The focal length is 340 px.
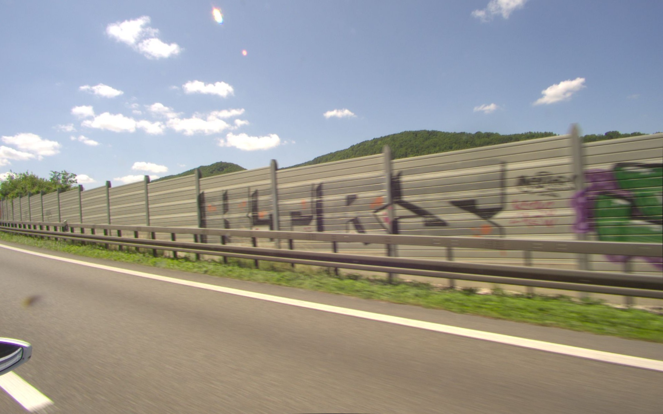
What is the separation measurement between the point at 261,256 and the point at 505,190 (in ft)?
19.6

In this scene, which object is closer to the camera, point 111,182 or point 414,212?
point 414,212

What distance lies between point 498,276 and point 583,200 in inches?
102

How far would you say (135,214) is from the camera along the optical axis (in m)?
16.3

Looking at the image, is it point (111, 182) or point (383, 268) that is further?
point (111, 182)

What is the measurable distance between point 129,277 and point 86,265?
3.33 m

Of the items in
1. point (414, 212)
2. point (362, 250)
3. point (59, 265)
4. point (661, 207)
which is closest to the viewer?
point (661, 207)

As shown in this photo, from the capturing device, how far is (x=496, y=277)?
227 inches

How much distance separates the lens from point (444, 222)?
8.08 m

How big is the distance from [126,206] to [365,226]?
1338 centimetres

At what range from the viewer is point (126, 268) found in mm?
10037

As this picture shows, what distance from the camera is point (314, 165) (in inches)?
395

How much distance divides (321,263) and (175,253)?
21.3 ft

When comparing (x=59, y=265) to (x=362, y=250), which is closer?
(x=362, y=250)

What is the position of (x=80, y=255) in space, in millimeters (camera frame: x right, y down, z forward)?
(-9964, 1588, 13430)

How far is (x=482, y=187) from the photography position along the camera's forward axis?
25.1 feet

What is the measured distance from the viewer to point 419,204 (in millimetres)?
8433

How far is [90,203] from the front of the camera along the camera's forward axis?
1947 cm

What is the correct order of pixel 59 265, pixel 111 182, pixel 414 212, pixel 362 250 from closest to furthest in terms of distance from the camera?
pixel 414 212 → pixel 362 250 → pixel 59 265 → pixel 111 182

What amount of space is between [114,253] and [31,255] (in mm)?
3469

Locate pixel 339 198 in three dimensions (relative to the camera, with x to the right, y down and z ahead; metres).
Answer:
(0.22, -0.42, 9.69)

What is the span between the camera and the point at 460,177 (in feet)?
25.9

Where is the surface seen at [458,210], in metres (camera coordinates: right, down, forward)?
(2.96, -0.05, 7.95)
